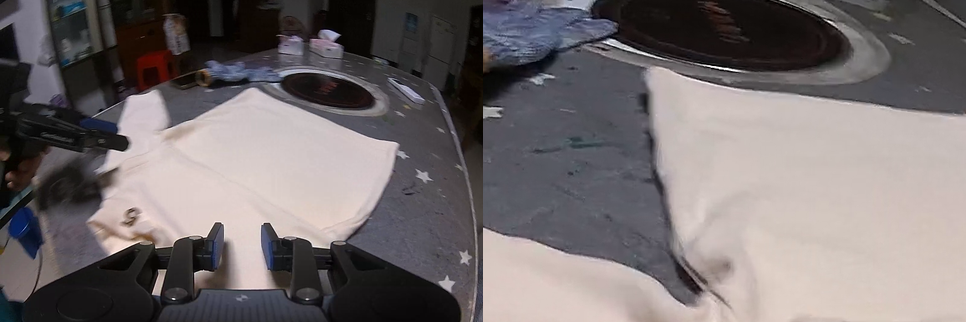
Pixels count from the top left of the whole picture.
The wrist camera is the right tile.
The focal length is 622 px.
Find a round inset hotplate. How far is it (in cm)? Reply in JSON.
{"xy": [721, 33], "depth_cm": 51.3}
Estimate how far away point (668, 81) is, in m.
0.36
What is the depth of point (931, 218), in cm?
30.0
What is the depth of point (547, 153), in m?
0.31
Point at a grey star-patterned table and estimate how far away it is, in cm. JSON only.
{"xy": [546, 166], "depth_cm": 30.4}
